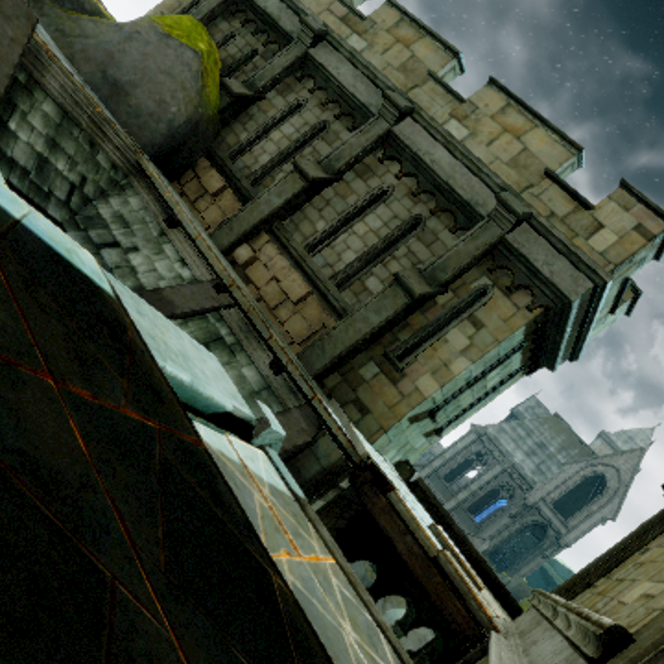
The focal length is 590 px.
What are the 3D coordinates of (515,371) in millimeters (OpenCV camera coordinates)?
(3912, 870, 12726)

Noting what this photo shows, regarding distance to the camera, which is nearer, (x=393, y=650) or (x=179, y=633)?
(x=179, y=633)

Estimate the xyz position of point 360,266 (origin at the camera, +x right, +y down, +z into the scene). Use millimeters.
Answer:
(562, -1303, 12023)

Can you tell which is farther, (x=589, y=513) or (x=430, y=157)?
(x=589, y=513)

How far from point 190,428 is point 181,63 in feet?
40.3

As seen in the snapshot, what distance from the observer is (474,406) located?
1300 cm

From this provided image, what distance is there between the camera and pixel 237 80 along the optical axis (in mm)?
14088

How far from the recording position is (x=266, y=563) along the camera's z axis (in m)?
1.90

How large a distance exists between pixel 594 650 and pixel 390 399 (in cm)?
705

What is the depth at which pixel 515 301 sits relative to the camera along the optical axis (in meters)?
10.8

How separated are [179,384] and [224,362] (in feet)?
17.6

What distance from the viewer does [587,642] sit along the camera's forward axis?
4.06 meters

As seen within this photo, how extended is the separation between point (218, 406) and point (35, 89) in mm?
7603

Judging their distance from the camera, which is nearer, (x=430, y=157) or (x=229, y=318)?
(x=229, y=318)

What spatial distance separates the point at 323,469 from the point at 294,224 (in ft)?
19.5

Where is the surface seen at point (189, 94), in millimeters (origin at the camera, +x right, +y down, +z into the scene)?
(-3061, -5025, 12727)

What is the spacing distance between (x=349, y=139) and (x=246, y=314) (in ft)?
16.5

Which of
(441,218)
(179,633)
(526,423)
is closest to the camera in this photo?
(179,633)

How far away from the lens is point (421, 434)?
482 inches

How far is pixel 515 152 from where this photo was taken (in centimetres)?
1171

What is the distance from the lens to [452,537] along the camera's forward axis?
41.7ft

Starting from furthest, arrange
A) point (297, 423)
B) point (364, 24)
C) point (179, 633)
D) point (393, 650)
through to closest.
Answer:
point (364, 24) → point (297, 423) → point (393, 650) → point (179, 633)

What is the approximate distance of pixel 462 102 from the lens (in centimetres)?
1243
